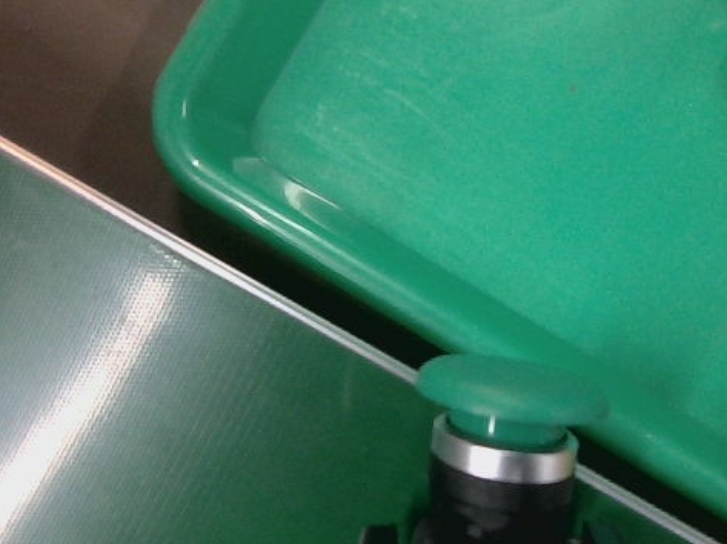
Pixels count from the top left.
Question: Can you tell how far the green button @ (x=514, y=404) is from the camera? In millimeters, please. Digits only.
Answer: 135

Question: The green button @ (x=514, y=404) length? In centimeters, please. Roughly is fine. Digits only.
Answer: 4

